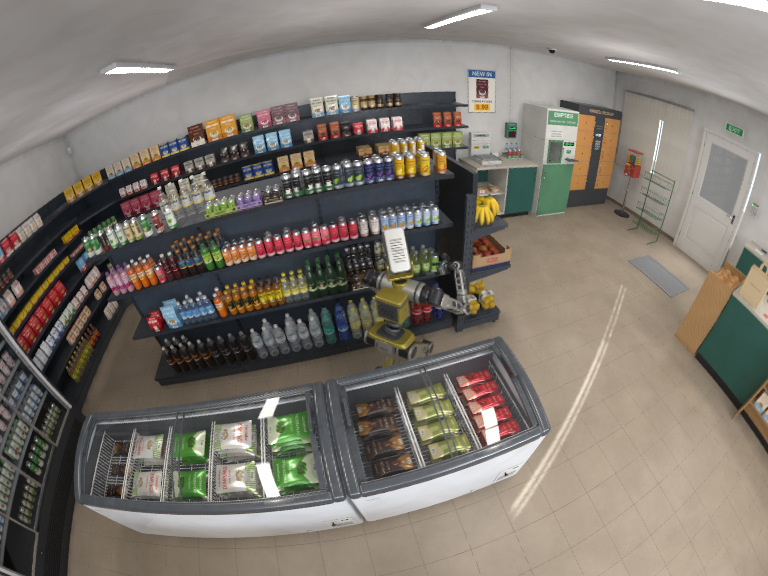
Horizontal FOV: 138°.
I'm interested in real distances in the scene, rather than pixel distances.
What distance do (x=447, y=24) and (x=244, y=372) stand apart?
3809 millimetres

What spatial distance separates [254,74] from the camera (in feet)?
10.364

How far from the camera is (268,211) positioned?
2.300 m

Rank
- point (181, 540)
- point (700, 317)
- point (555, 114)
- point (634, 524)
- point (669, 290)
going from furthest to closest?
1. point (555, 114)
2. point (669, 290)
3. point (700, 317)
4. point (181, 540)
5. point (634, 524)

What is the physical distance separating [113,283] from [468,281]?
9.785 feet

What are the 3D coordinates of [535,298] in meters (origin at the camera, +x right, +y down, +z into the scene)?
(1.655, 0.115, 3.209)

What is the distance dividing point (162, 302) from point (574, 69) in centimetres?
677.1

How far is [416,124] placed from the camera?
4.022 meters

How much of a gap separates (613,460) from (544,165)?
4.106m

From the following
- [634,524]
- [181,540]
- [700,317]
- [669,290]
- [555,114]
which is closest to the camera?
[634,524]

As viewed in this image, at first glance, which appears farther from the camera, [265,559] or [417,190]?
[417,190]

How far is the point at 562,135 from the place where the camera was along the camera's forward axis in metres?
3.964

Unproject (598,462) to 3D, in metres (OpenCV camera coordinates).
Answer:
(1.577, 1.283, 1.718)

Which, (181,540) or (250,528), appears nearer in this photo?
(250,528)

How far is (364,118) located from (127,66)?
3.127m

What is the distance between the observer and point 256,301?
94.58 inches

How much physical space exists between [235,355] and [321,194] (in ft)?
5.290

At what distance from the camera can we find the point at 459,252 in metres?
2.595

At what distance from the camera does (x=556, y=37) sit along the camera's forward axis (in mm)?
2207

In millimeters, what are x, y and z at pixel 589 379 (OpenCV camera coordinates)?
(1801, 802, 2308)

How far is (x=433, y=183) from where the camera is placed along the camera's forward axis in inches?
98.41

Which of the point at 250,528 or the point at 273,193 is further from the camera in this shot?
the point at 273,193

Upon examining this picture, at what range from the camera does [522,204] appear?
4.600m
